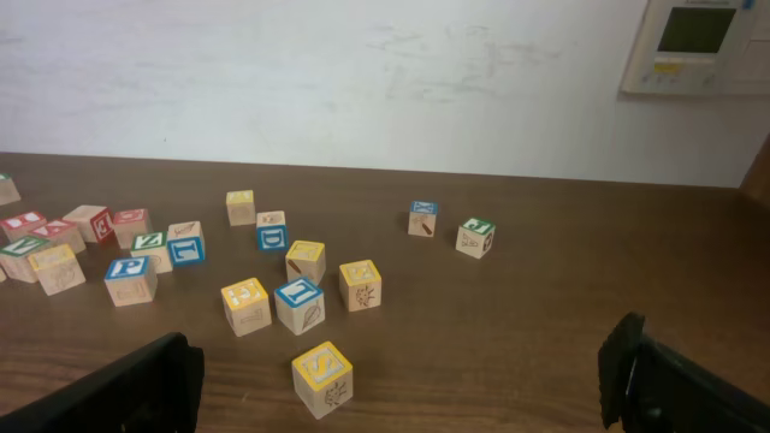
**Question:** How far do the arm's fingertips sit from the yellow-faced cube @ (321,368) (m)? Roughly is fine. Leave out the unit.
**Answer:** 0.18

